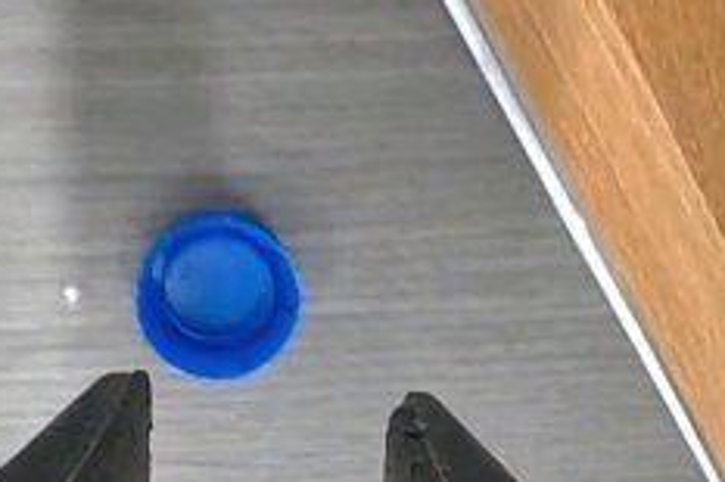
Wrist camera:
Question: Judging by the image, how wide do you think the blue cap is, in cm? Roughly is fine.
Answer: 3 cm

